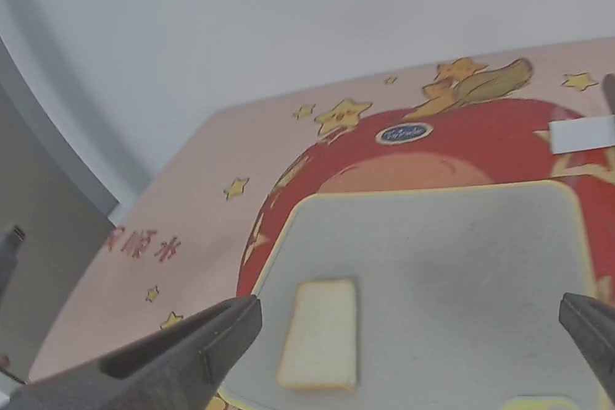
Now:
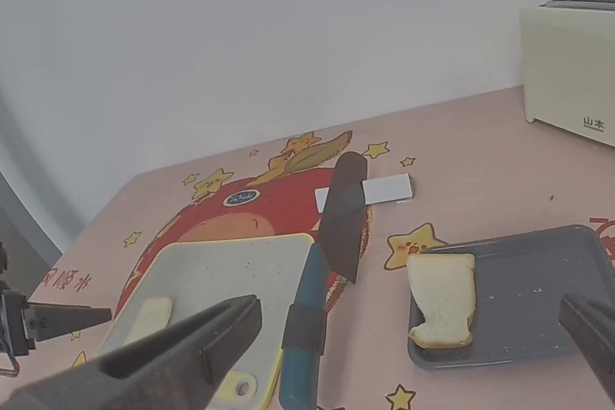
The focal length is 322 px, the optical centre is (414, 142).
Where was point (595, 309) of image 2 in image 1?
on the gripper
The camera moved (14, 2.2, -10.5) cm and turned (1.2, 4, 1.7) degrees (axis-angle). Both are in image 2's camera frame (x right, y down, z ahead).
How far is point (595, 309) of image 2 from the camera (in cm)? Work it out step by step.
Match in image 1: it moves with the camera, so can't triangulate
Depth by eye ≈ 8.2 cm
